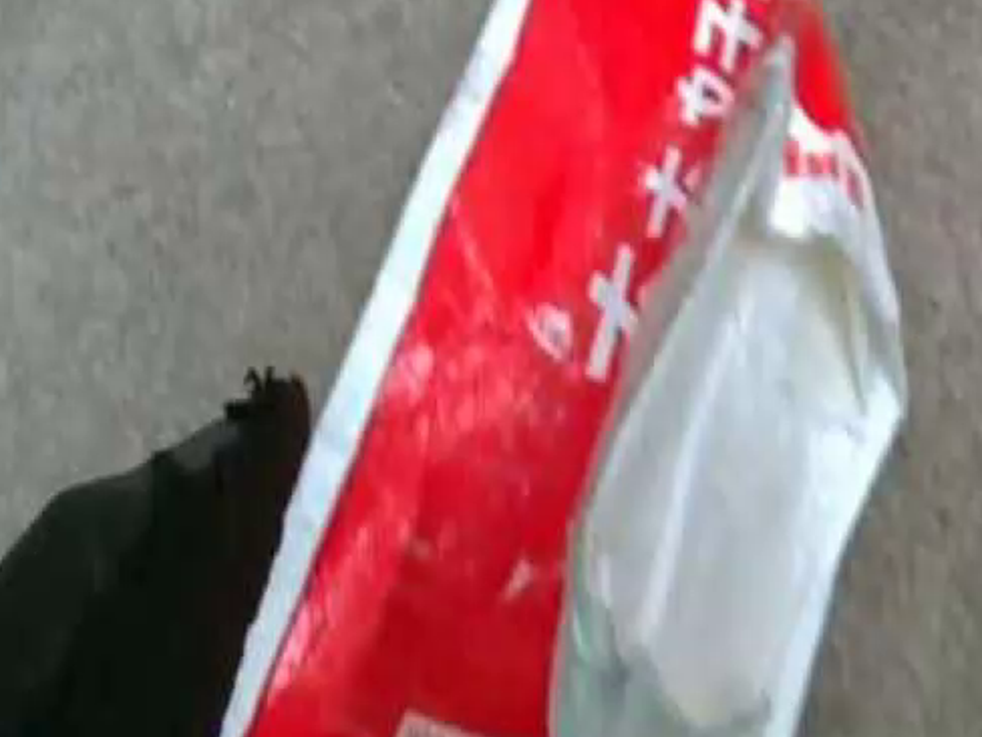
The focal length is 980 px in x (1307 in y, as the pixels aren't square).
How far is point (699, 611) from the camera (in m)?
0.168
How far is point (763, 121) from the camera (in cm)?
17.5
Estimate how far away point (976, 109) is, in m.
0.218
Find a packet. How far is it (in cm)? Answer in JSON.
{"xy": [508, 496], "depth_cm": 17.6}
